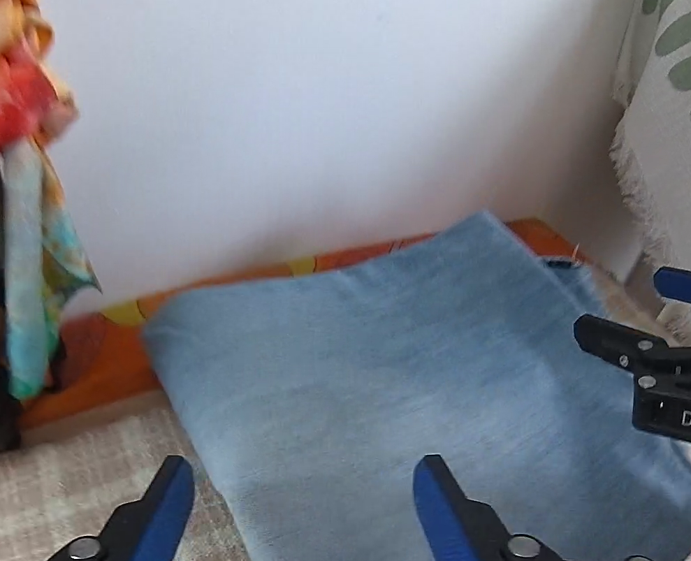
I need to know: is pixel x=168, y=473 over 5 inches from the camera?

No

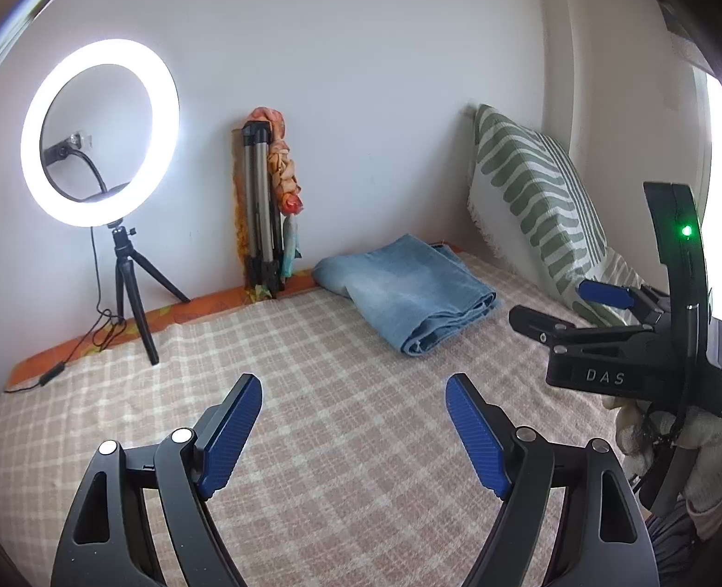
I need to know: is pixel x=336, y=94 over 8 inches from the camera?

Yes

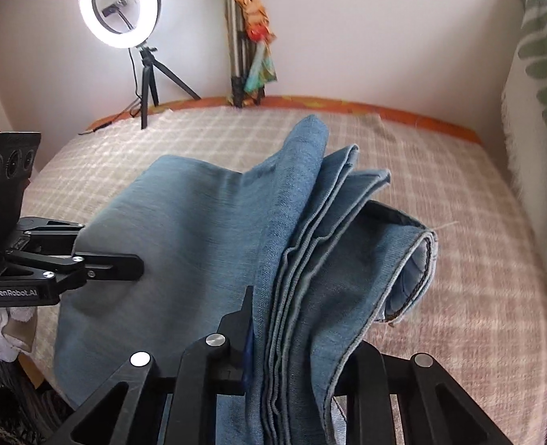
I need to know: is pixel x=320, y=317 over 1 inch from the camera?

Yes

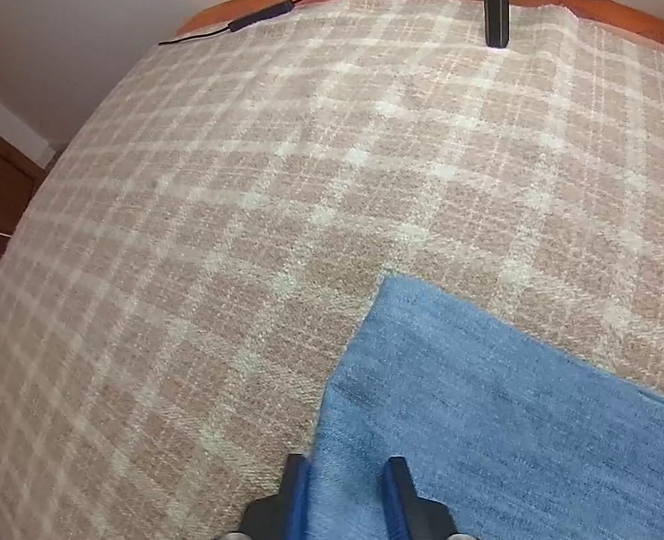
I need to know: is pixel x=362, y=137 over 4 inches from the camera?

Yes

